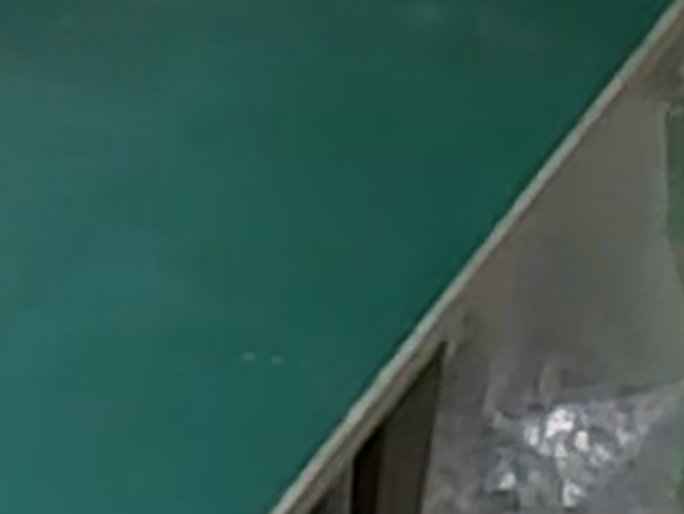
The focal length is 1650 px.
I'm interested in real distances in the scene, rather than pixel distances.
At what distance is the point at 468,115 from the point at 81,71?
121mm

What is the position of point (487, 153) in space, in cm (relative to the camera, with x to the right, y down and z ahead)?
(4.2, -3.0, 48.1)

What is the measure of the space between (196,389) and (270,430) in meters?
0.024

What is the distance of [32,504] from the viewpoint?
420 mm

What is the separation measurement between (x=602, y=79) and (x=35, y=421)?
19.9 centimetres

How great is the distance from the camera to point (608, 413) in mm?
1061

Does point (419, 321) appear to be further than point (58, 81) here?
No

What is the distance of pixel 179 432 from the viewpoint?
1.414 feet

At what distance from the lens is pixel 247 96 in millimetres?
503

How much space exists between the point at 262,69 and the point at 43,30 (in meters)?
0.072

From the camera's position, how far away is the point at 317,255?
1.522 ft

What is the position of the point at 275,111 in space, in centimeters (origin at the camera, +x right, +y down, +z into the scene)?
(-2.0, -4.4, 49.9)

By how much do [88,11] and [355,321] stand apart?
0.487ft

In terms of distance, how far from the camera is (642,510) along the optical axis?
3.596 feet

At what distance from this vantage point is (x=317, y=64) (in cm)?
50.8

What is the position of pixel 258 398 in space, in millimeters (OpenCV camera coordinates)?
(-22, 37, 436)

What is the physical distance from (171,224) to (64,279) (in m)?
0.035

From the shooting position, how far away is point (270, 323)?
0.451 m

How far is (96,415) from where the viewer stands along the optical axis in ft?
1.431

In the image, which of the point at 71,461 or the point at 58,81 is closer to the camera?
the point at 71,461
